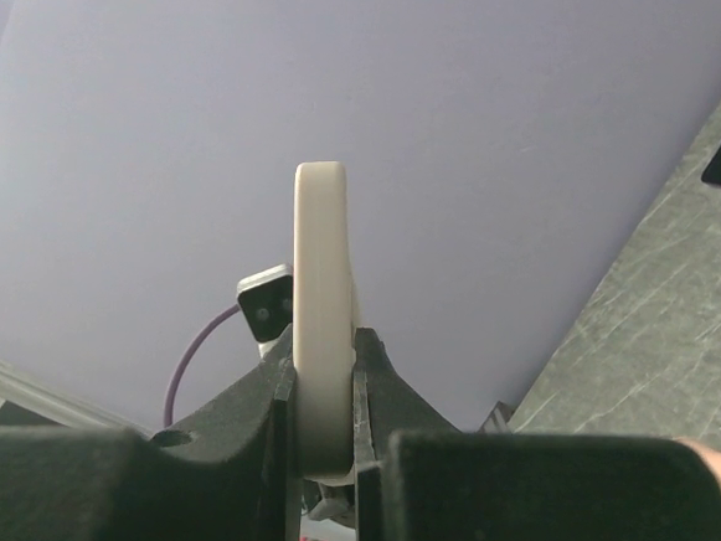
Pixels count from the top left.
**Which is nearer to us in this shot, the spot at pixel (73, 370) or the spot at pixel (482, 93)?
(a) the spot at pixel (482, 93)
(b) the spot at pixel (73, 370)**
(a) the spot at pixel (482, 93)

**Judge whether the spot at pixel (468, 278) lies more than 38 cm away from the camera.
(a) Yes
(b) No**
(a) Yes

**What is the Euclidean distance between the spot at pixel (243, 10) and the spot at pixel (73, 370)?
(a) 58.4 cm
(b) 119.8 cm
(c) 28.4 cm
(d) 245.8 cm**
(a) 58.4 cm

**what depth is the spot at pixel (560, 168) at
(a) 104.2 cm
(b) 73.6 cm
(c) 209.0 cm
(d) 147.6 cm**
(b) 73.6 cm

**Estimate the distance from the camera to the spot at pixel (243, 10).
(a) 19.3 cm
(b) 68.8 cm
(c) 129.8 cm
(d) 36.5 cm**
(b) 68.8 cm

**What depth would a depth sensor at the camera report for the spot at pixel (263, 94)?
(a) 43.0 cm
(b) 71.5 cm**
(b) 71.5 cm

